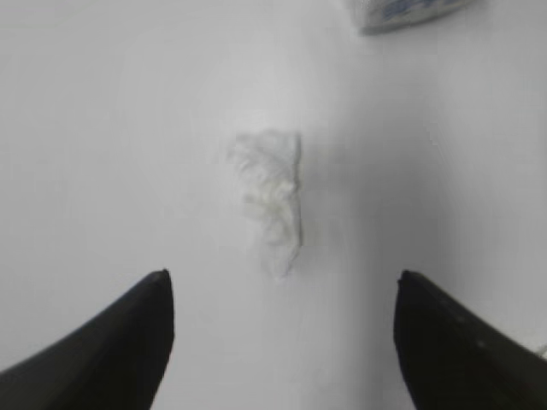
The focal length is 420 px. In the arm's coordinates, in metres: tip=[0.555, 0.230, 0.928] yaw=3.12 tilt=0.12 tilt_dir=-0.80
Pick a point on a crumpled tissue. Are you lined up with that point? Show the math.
Crumpled tissue: at (269, 199)
Spot straight below the gripper: (299, 179)
Error right in the image ≈ -0.018 m
Error up in the image ≈ -0.013 m
Image right, in the arm's axes = (cos(yaw), sin(yaw)) = (cos(3.12), sin(3.12)) = (-1.000, 0.022)
Image up, in the arm's axes = (-sin(yaw), cos(yaw)) = (-0.022, -1.000)
Move = error right * image right + error up * image up = -0.018 * (-1.000, 0.022) + (-0.013) * (-0.022, -1.000) = (0.018, 0.013) m
New position = tip + move = (0.555, 0.230) + (0.018, 0.013) = (0.573, 0.243) m
Length of the move = sqrt(0.018^2 + 0.013^2) = 0.022 m
Lined up (within 0.02 m)? 0.022 >= 0.02, so no
